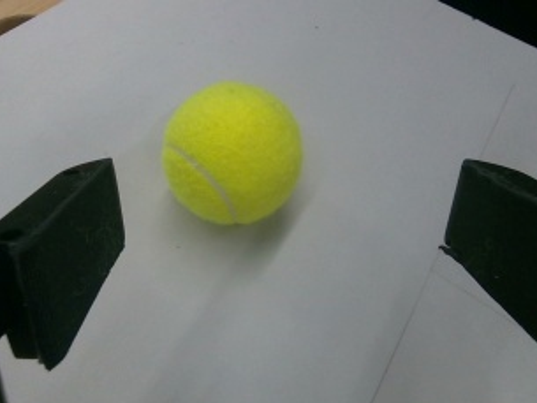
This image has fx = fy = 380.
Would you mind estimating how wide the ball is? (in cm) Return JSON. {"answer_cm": 6}
